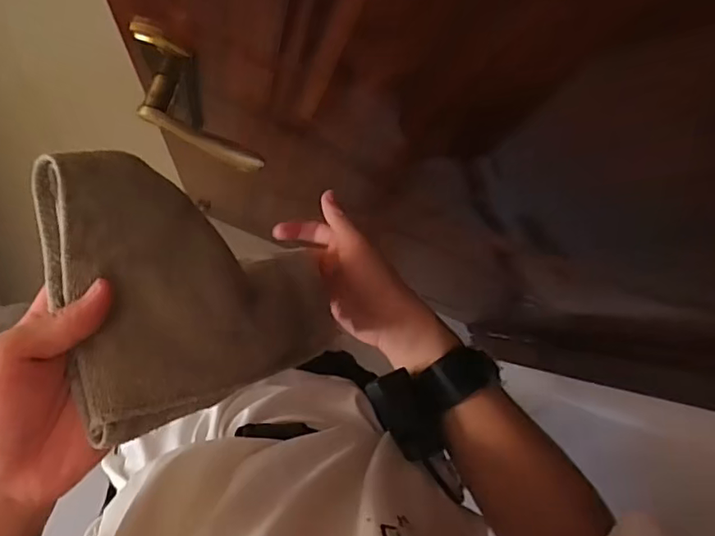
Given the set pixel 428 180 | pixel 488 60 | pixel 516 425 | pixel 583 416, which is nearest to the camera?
pixel 516 425

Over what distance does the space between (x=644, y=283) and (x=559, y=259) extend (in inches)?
8.23

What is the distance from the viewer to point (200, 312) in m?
0.315

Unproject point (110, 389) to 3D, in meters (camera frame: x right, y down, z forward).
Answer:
(-0.124, 0.061, 0.270)

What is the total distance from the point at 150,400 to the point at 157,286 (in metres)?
0.063

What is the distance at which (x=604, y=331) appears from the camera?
110.1 centimetres

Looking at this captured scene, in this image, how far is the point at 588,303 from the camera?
44.85 inches

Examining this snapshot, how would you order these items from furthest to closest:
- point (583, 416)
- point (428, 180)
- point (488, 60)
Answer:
1. point (428, 180)
2. point (488, 60)
3. point (583, 416)

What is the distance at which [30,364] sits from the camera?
0.256m

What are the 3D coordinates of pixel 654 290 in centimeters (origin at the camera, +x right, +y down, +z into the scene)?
(47.0, 3.7, 98.9)

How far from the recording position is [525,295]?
51.01 inches

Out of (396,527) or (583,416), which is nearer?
(396,527)

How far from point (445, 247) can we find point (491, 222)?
0.455 feet

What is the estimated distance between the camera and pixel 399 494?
357mm

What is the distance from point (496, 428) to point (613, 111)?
82.7cm

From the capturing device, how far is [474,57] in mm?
1306

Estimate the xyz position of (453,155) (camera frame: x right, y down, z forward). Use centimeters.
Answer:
(22.1, -26.6, 140.1)

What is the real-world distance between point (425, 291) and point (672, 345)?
2.108 feet

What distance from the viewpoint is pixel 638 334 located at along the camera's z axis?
1.021 meters

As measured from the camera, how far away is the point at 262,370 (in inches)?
14.18

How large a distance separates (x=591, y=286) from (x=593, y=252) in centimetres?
6.5

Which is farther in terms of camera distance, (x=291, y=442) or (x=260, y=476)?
(x=291, y=442)

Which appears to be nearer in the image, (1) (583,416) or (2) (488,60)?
(1) (583,416)
